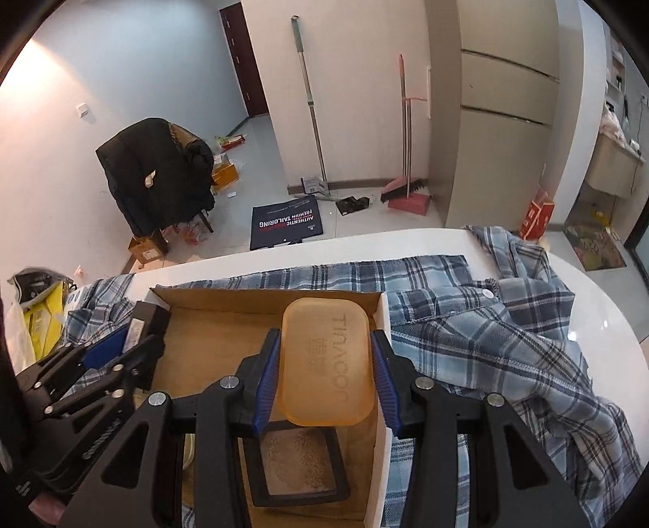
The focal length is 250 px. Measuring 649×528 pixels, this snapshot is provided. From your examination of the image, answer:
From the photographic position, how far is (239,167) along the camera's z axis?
2.17 m

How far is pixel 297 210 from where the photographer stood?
153.0 cm

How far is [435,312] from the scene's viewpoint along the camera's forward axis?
0.649 ft

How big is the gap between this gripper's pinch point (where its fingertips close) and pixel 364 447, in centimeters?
9.8

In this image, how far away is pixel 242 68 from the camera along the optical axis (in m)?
2.81

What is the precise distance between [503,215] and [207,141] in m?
3.08

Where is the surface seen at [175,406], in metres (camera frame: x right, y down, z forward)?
(-0.049, 0.045, 0.064)

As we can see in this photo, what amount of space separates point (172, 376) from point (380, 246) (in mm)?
262

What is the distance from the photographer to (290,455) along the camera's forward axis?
15.0cm

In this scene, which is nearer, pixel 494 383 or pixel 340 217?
pixel 494 383

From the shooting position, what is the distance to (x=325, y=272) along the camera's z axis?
0.26 meters

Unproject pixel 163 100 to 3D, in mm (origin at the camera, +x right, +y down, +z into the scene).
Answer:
(-1574, -1679, 1631)

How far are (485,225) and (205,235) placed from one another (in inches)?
69.03

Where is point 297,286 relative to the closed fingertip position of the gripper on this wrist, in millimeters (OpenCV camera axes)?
(-28, -21, 124)

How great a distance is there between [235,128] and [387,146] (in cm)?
286.6

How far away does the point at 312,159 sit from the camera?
145.7cm

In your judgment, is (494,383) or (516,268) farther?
(516,268)

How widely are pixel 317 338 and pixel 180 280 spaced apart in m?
0.26

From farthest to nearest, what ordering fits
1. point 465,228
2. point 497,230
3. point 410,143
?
point 410,143 > point 465,228 > point 497,230

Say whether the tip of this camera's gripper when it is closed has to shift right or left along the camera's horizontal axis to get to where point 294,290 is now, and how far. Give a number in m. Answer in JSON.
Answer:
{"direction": "left", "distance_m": 0.024}

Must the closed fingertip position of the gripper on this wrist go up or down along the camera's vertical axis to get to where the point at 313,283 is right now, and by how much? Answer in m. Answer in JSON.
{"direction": "up", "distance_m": 0.024}

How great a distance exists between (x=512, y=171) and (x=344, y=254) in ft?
3.77

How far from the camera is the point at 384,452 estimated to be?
4.50 inches

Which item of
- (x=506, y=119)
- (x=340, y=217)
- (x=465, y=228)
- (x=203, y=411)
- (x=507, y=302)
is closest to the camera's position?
(x=203, y=411)

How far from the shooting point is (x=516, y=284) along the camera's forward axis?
0.19 m

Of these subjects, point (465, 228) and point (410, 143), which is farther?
point (410, 143)

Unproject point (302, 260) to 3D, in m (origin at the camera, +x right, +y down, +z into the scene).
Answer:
(-0.023, -0.012, 0.278)
